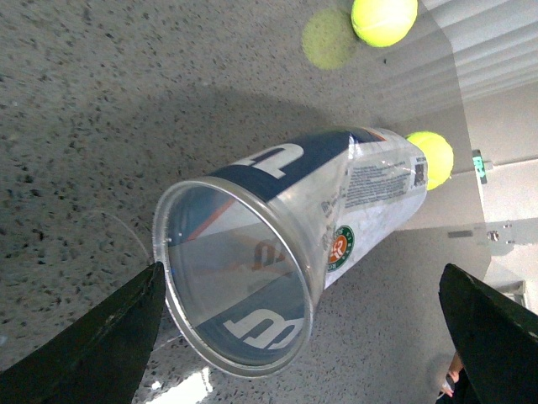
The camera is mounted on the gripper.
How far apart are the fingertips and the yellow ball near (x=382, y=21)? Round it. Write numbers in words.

thirty-four centimetres

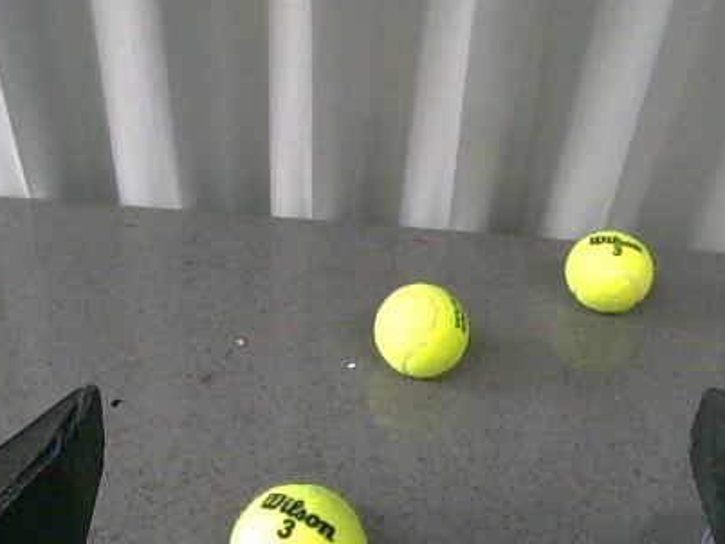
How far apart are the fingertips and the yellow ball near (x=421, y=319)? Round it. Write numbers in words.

thirty-nine centimetres

